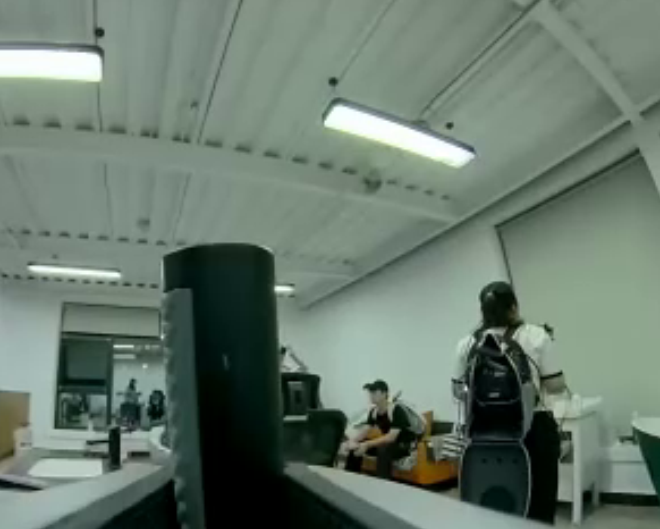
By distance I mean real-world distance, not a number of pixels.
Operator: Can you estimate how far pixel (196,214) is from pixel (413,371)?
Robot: About 324.9 cm apart.
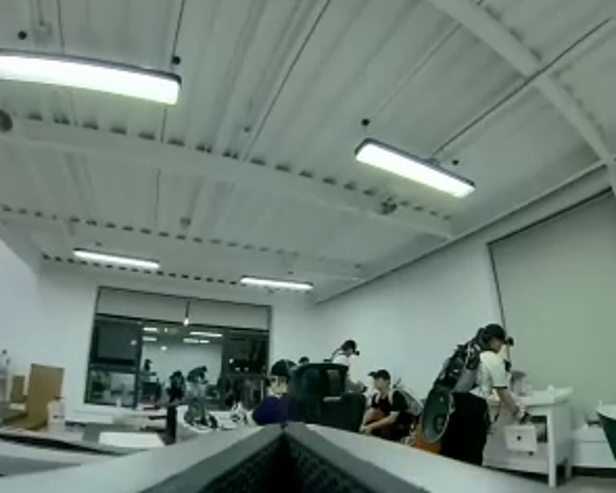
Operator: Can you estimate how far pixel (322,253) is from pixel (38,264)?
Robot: About 501.7 cm apart.
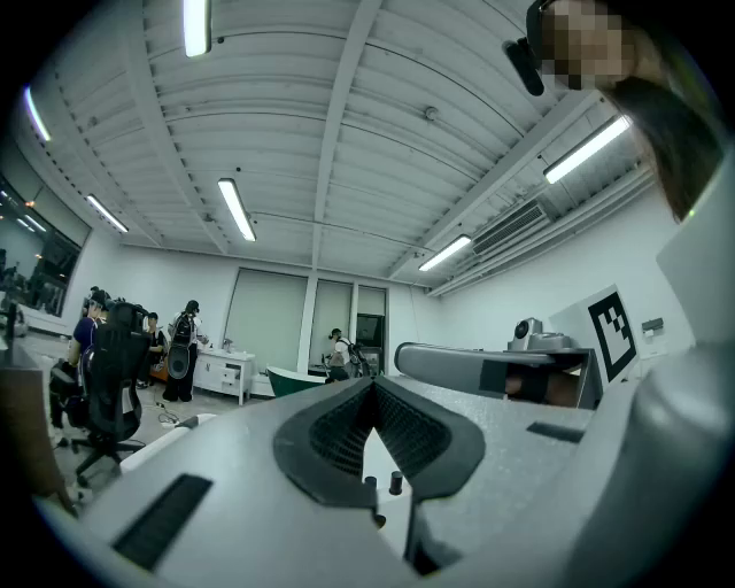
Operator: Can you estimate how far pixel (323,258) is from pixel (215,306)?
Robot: About 254.2 cm apart.
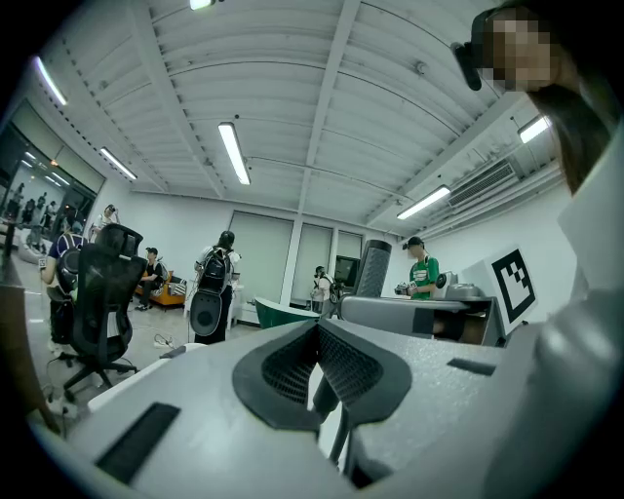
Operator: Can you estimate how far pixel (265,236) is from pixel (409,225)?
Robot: About 375.9 cm apart.
